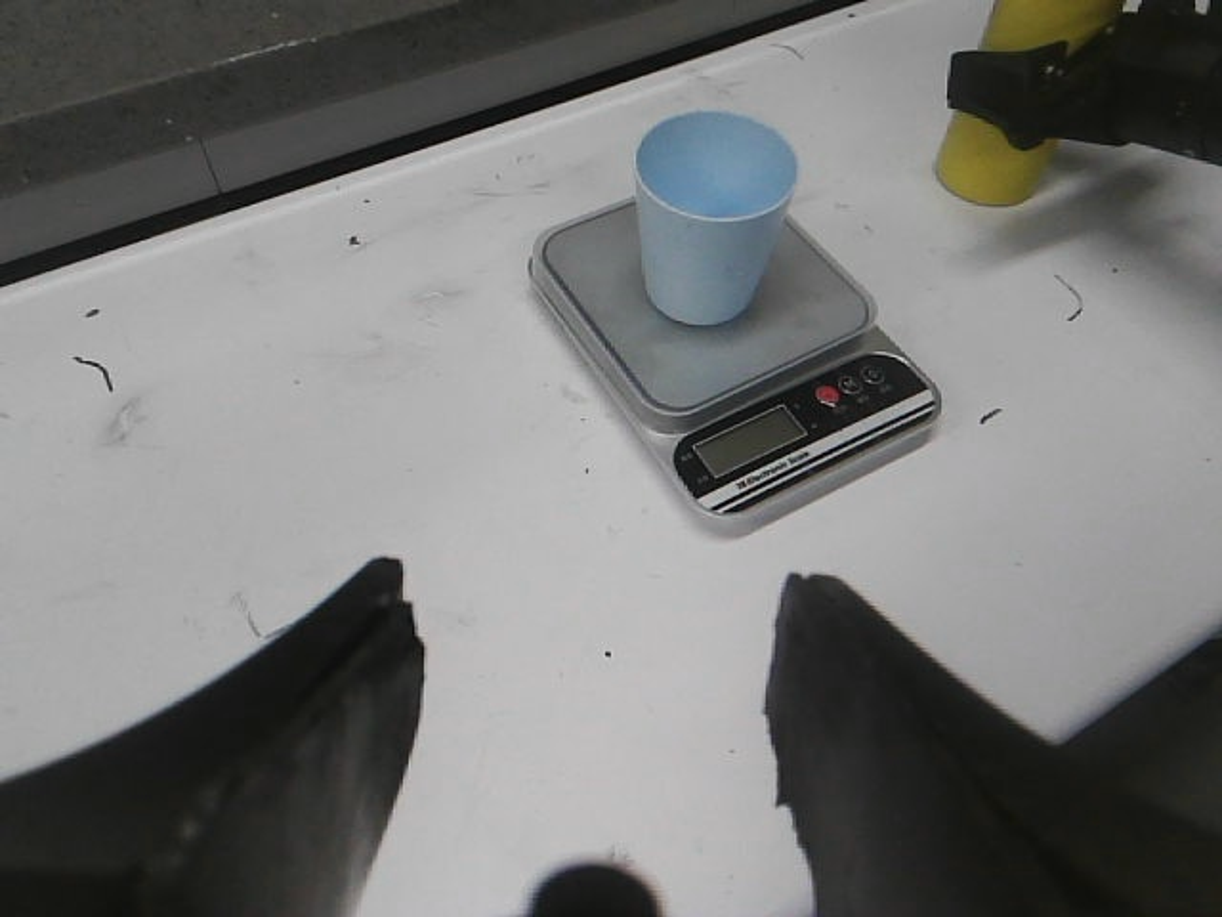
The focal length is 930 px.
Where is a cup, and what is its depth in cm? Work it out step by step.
Pixel: (715, 170)
Edge pixels: (716, 111), (716, 323)
Apparent size = 323 - 111 = 212 px
Real size: about 10.1 cm
Distance from the camera = focal length * real size / apparent size = 930 * 10.1 / 212 = 44.3 cm
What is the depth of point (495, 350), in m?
0.515
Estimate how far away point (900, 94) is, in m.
0.668
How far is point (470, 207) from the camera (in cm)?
58.6
